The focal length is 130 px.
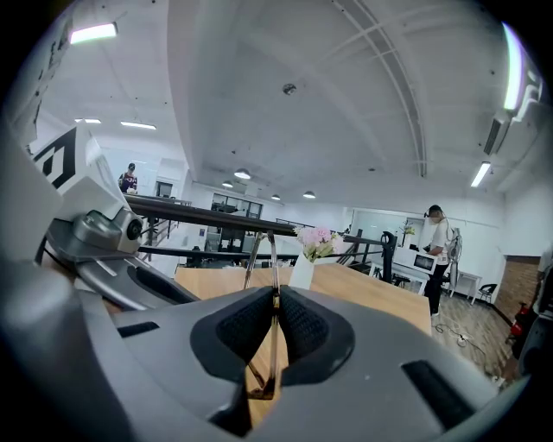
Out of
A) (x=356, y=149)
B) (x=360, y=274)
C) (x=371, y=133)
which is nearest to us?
(x=360, y=274)

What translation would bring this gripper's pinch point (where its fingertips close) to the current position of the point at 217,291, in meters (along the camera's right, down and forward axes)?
(-0.205, 0.188, 0.293)

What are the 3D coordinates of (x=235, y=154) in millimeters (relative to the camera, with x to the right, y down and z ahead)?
(-1493, -2393, 4130)

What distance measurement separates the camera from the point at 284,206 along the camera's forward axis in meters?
6.86

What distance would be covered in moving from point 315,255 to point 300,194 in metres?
6.05

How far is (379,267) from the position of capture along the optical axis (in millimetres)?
1425

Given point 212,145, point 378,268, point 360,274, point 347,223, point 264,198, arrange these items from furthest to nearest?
point 264,198, point 347,223, point 212,145, point 378,268, point 360,274

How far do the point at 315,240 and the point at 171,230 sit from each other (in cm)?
364.8

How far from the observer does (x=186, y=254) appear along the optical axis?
56.5 centimetres

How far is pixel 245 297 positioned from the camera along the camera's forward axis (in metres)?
0.09

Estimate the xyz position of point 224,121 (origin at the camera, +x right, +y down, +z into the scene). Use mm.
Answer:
(-1339, -2517, 2622)

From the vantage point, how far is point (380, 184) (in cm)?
386.0

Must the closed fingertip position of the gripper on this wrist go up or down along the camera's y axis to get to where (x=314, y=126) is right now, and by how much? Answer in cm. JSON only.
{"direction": "up", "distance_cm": 229.8}

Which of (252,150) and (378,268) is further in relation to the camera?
(252,150)

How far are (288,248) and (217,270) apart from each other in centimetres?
592.2

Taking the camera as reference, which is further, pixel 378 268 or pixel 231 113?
pixel 231 113

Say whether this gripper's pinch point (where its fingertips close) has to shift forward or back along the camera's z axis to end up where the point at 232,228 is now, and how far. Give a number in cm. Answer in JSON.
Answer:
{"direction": "forward", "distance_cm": 56.7}

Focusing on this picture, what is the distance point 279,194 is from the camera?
650.7 cm

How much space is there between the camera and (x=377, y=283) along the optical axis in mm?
703

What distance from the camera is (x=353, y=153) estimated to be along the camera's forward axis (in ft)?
10.42

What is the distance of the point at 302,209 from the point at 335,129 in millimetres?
4260

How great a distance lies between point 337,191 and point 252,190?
12.741ft

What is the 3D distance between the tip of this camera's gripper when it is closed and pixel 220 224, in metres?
0.60

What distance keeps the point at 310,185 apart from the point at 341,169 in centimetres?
178.0

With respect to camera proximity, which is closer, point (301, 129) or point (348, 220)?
point (301, 129)

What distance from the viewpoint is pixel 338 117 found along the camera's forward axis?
2.18 metres

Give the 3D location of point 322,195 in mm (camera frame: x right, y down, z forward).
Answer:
(1923, -1162, 5397)
